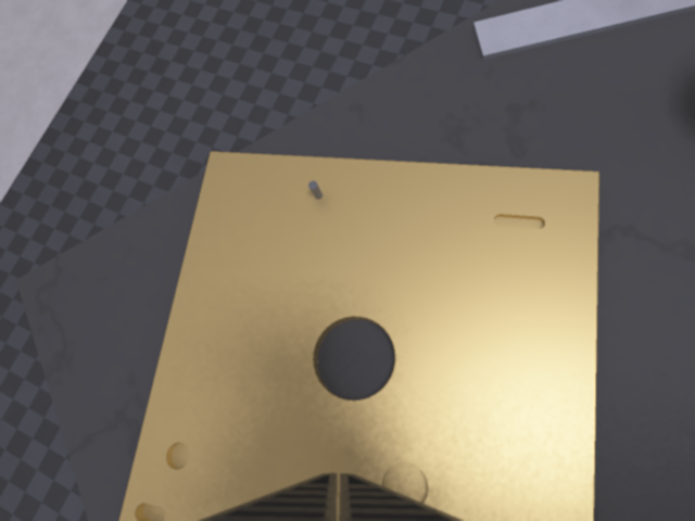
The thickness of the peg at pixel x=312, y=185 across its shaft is 0.5cm.
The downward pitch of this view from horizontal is 70°.
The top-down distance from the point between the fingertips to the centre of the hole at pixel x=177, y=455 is 9.8cm.
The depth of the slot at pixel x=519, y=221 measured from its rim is 0.4cm.
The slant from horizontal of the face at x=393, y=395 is 0°.
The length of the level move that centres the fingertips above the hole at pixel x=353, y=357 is 4.9cm.
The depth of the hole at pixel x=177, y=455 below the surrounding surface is 0.6cm.
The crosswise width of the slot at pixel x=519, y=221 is 0.7cm.
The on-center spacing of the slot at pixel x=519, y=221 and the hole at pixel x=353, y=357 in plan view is 10.3cm.
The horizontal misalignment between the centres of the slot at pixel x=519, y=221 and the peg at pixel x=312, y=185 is 10.2cm.
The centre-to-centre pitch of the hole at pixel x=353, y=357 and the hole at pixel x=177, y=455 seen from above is 9.5cm.
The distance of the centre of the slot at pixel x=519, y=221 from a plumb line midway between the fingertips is 12.9cm.
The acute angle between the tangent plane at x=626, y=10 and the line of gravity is 90°.
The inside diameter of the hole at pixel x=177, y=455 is 1.2cm.
